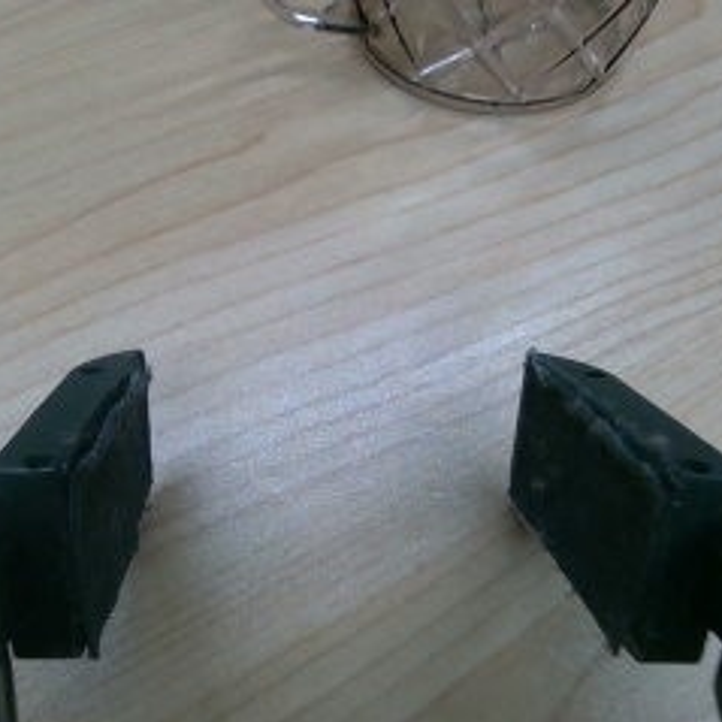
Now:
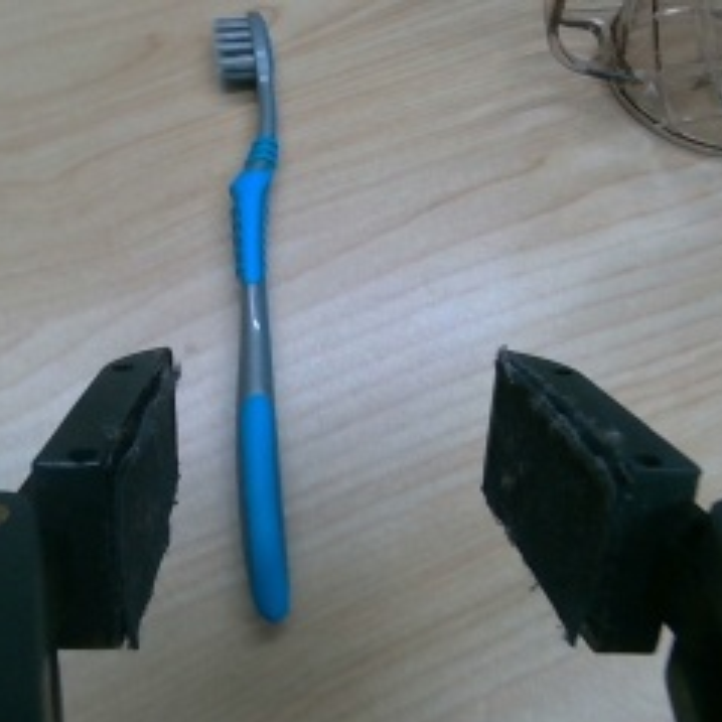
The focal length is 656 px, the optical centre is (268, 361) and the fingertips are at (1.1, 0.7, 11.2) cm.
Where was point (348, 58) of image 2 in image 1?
[41, 43]
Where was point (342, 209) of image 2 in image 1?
out of view
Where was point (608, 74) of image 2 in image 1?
[351, 26]
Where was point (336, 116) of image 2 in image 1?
[8, 108]
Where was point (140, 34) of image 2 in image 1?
out of view
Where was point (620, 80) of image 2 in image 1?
[363, 32]
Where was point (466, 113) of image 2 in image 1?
[175, 90]
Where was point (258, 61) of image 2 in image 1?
out of view
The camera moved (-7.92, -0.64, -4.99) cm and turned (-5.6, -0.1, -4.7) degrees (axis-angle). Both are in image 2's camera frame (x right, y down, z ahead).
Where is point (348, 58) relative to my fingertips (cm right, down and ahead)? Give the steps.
In image 1: (41, 43)
Lens distortion: small
Corrected for the turn = (41, 43) rotated by (5.6, 0.1, 4.7) degrees = (61, -59)
Disparity in x = 61 - 348 = -287 px
Pixels from centre = 61 - 268 = -207 px
Depth = (focal length * move right - pixels from centre * move ahead) / disparity = (656 * (-7.92) - (-207) * (-4.99)) / (-287) = (-5195.52 - 1032.93) / (-287) = -6228.45 / (-287) = 21.7 cm
Right of the camera = (x - centre x) * depth / focal length = (348 - 268) * 21.7 / 656 = 2.6 cm
Down from the camera = (y - centre y) * depth / focal length = (58 - 361) * 21.7 / 656 = -10.0 cm
From the fingertips = (right, down, depth) - fingertips = (2.6, -10.0, 21.7) - (1.1, 0.7, 11.2) = (1.5, -10.7, 10.5) cm
If I closed now, would that point be between the fingertips? no
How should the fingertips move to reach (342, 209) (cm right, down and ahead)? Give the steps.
In image 1: out of view, so can't triangulate
Estimated depth ~ 18.8 cm
Right of the camera = (x - centre x) * depth / focal length = (342 - 268) * 18.8 / 656 = 2.1 cm
Down from the camera = (y - centre y) * depth / focal length = (209 - 361) * 18.8 / 656 = -4.4 cm
From the fingertips = (right, down, depth) - fingertips = (2.1, -4.4, 18.8) - (1.1, 0.7, 11.2) = (1.0, -5.1, 7.6) cm
If I closed now, would that point be between the fingertips? no
